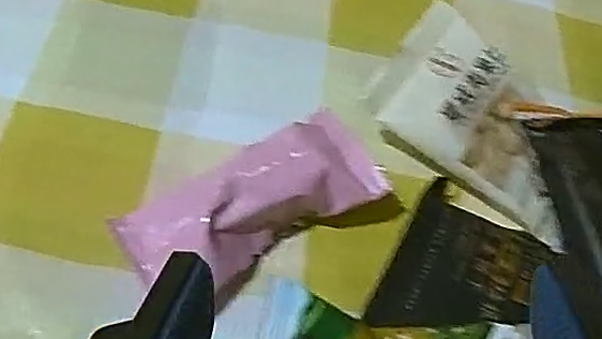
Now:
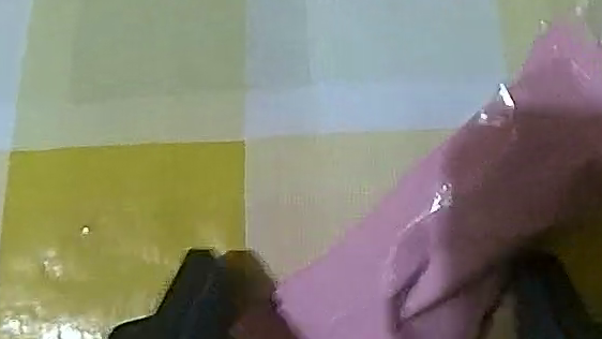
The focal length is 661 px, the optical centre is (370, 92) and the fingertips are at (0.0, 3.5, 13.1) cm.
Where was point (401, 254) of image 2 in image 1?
[219, 193]
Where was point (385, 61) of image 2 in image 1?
[248, 106]
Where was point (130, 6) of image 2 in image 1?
[110, 43]
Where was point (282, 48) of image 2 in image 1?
[192, 88]
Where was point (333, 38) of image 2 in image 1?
[222, 88]
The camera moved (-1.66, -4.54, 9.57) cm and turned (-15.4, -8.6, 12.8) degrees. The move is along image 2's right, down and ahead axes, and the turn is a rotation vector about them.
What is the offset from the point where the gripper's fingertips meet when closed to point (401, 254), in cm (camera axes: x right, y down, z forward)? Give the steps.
In image 1: (219, 193)
Lens distortion: small
Without the rotation = (219, 193) rotated by (15.4, 8.6, -12.8) degrees = (327, 34)
Parallax in y = 34 - 254 = -220 px
Pixels from centre = 34 - 92 = -58 px
Depth = (focal length * move down - pixels from centre * move ahead) / parallax = (661 * (-4.54) - (-58) * 9.57) / (-220) = (-3000.94 - (-555.06)) / (-220) = -2445.88 / (-220) = 11.1 cm
Right of the camera = (x - centre x) * depth / focal length = (401 - 370) * 11.1 / 661 = 0.5 cm
Down from the camera = (y - centre y) * depth / focal length = (254 - 92) * 11.1 / 661 = 2.7 cm
Offset = (right, down, depth) - fingertips = (0.5, 2.7, 11.1) - (0.0, 3.5, 13.1) = (0.5, -0.8, -2.0) cm
Between the fingers? maybe
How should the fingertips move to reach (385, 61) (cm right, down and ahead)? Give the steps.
In image 1: (248, 106)
Lens distortion: small
Without the rotation = (248, 106) rotated by (15.4, 8.6, -12.8) degrees = (333, -56)
Parallax in y = -56 - 61 = -117 px
Pixels from centre = -56 - 92 = -148 px
Depth = (focal length * move down - pixels from centre * move ahead) / parallax = (661 * (-4.54) - (-148) * 9.57) / (-117) = (-3000.94 - (-1416.36)) / (-117) = -1584.58 / (-117) = 13.5 cm
Right of the camera = (x - centre x) * depth / focal length = (385 - 370) * 13.5 / 661 = 0.3 cm
Down from the camera = (y - centre y) * depth / focal length = (61 - 92) * 13.5 / 661 = -0.6 cm
Offset = (right, down, depth) - fingertips = (0.3, -0.6, 13.5) - (0.0, 3.5, 13.1) = (0.3, -4.1, 0.4) cm
Between the fingers? no
